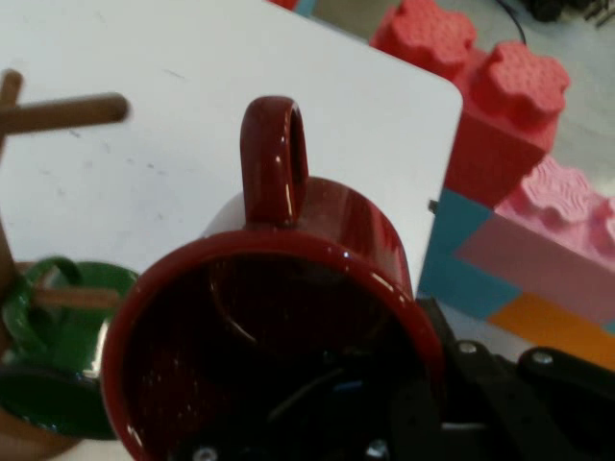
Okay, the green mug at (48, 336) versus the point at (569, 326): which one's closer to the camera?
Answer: The green mug at (48, 336).
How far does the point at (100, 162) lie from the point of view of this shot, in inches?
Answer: Roughly 20 in.
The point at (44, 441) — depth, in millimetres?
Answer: Roughly 386 mm.
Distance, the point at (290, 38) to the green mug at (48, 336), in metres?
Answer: Roughly 0.46 m.
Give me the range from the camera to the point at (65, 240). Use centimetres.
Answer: Roughly 47 cm.
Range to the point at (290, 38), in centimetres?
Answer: Roughly 65 cm.
